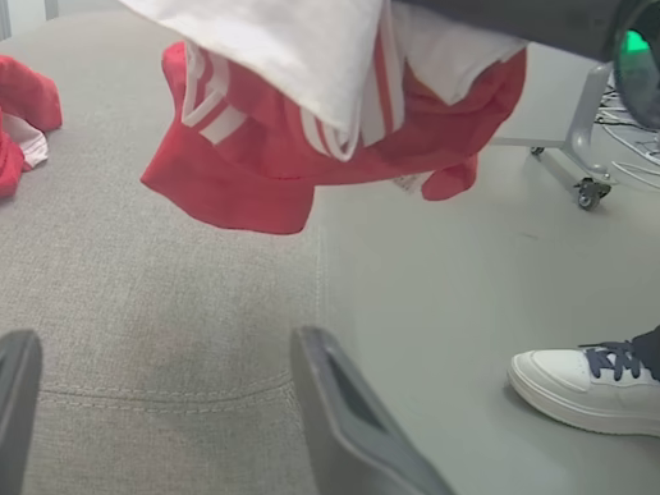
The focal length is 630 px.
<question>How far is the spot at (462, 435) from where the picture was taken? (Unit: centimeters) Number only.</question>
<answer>73.5</answer>
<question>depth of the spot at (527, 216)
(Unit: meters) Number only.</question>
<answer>1.239</answer>
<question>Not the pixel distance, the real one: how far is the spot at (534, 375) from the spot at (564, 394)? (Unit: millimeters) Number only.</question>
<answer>36</answer>
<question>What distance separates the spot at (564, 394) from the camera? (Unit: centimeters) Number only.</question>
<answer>76.0</answer>
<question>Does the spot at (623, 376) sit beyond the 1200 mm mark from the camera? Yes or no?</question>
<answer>No</answer>
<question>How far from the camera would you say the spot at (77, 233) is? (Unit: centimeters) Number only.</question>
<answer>35.2</answer>
